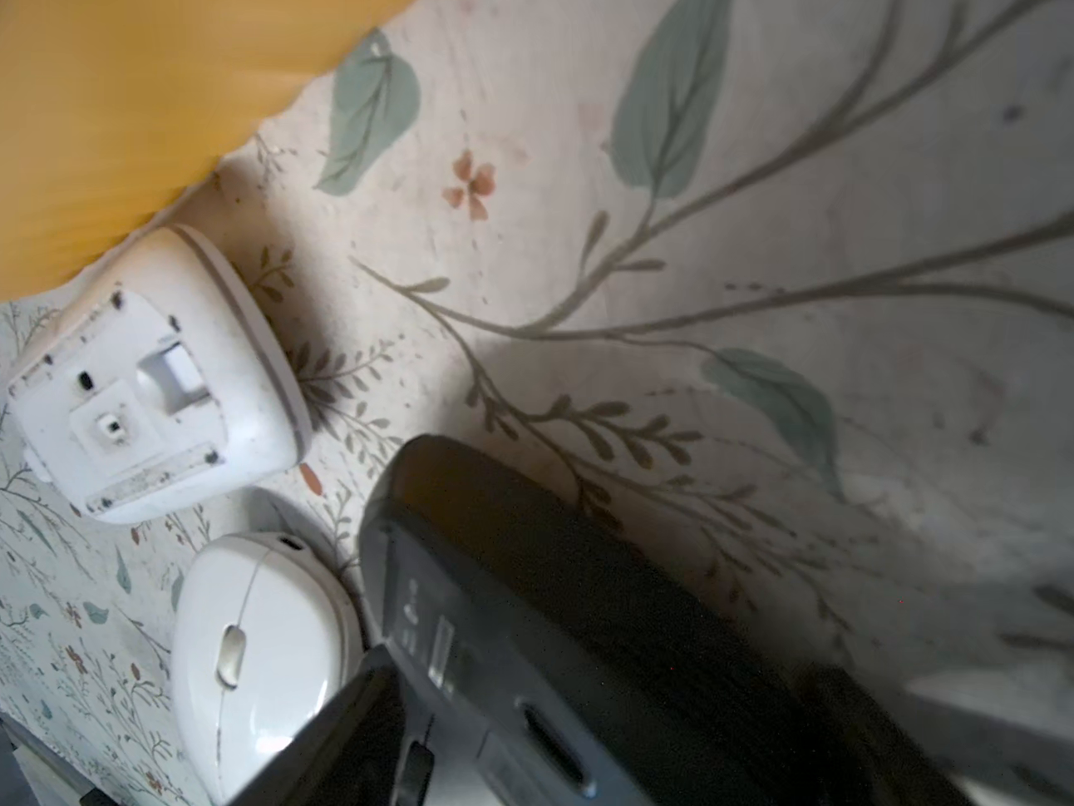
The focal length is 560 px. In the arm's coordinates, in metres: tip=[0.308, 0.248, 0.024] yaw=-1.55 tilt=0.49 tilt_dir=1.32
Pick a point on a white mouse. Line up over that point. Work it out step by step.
White mouse: pixel (268, 651)
Where the gripper would land: (651, 628)
Gap right in the picture: about -0.099 m
Gap up in the picture: about -0.032 m
Picture right, in the arm's axes = (cos(yaw), sin(yaw)) = (cos(-1.55), sin(-1.55)) = (0.021, -1.000)
Picture up, in the arm's axes = (-sin(yaw), cos(yaw)) = (1.000, 0.021)
Move = gap right * picture right + gap up * picture up = -0.099 * (0.021, -1.000) + (-0.032) * (1.000, 0.021) = (-0.034, 0.098) m
Target = tip + move = (0.308, 0.248) + (-0.034, 0.098) = (0.274, 0.346) m
Distance to move = sqrt((-0.034)^2 + 0.098^2) = 0.104 m
Lined up before moving (within 0.02 m)? 0.104 >= 0.02, so no
